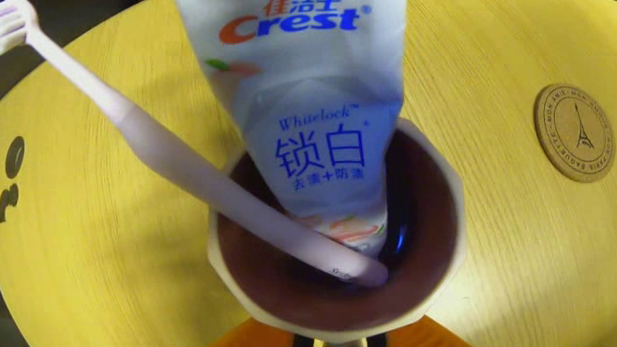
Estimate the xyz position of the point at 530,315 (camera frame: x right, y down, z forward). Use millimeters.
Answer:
(154, 121, 149)

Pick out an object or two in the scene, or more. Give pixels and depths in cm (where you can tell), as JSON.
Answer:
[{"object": "coaster", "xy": [576, 132], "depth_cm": 16.8}, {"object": "toothbrush", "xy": [139, 136]}, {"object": "toothpaste", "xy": [307, 59]}, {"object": "cup", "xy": [307, 300]}]

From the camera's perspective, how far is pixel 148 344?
0.17 m

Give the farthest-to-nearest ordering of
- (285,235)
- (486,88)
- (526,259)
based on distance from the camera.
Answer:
(486,88) > (526,259) > (285,235)

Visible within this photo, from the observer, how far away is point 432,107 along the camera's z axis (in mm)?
188

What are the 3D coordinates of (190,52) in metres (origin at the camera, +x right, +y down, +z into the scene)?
(-0.100, -0.110, 0.216)

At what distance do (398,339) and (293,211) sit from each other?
6.3 centimetres

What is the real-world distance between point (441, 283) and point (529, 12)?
0.30m

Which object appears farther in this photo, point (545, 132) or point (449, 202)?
point (545, 132)

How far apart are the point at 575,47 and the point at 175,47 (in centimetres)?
38.1

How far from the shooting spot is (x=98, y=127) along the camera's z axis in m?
0.21

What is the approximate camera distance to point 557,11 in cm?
19.3

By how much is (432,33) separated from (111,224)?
305 millimetres

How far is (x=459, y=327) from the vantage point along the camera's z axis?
0.512ft

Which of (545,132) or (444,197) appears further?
(545,132)

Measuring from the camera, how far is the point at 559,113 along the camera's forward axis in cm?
17.4

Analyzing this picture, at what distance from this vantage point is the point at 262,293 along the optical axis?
89 millimetres

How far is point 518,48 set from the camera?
0.621 feet
